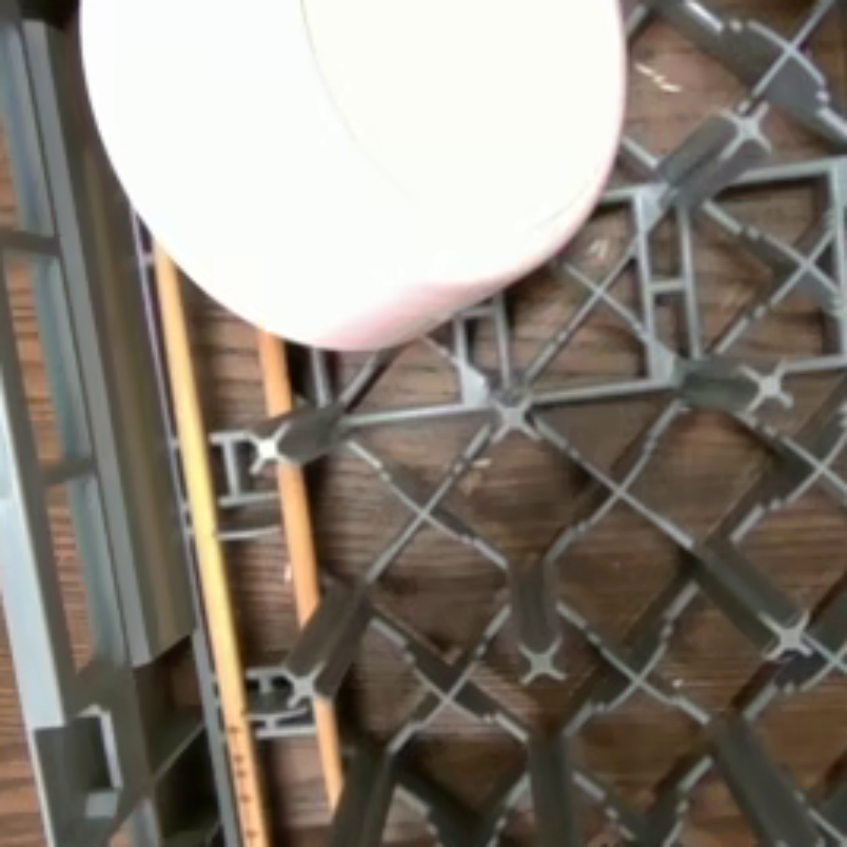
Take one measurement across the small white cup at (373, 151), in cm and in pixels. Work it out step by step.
True size ≈ 10.2 cm
Opposite edges: (109, 151), (614, 151)
Apparent size = 614 − 109 = 505 px
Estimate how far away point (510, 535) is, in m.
0.30
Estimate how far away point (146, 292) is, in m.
0.29
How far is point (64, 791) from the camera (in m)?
0.23
